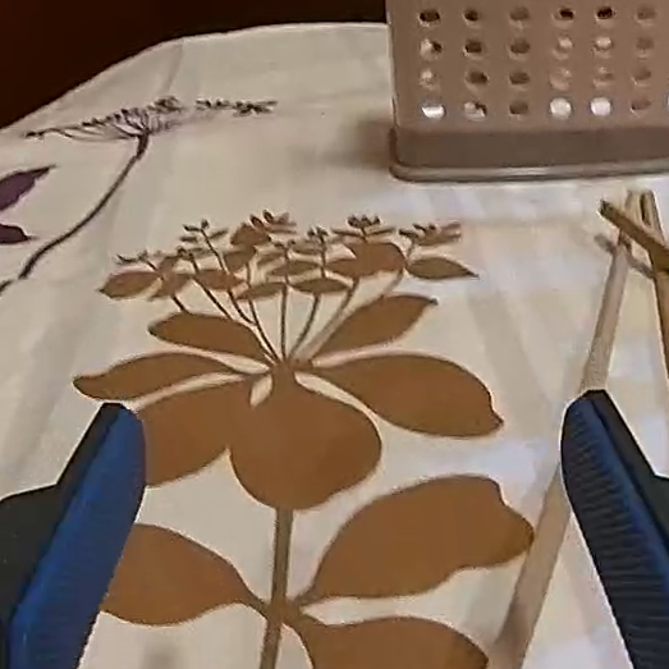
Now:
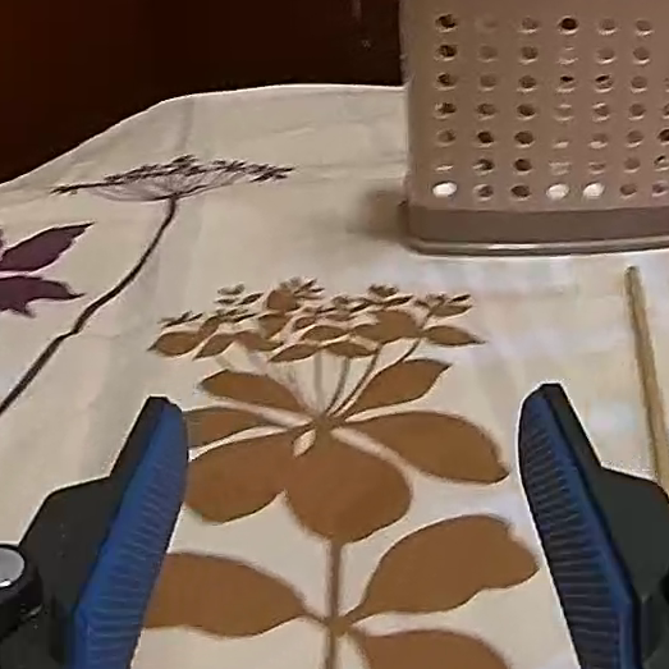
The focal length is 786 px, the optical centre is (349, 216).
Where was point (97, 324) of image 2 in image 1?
[48, 267]
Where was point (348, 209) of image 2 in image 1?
[332, 139]
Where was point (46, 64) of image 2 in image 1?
[38, 20]
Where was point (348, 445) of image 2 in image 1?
[313, 393]
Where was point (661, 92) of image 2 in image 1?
out of view
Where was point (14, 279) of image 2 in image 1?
out of view
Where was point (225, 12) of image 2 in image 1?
out of view
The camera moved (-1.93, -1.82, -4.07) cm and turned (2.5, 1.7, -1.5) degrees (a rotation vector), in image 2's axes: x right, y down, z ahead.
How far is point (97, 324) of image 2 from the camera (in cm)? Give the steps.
Match in image 1: (48, 267)
Lens distortion: too large to triangulate
Depth ~ 34.7 cm
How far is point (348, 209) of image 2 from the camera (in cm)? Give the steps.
Match in image 1: (332, 139)
Lens distortion: small
Without the rotation = (332, 139) rotated by (-2.5, -1.7, 1.5) degrees = (310, 173)
Shift in x = 310 - 348 = -38 px
Pixels from centre = 310 - 349 = -39 px
Depth = (focal length * move right - pixels from centre * move ahead) / shift = (786 * (-1.93) - (-39) * (-4.07)) / (-38) = (-1516.98 - 158.73) / (-38) = -1675.71 / (-38) = 44.1 cm
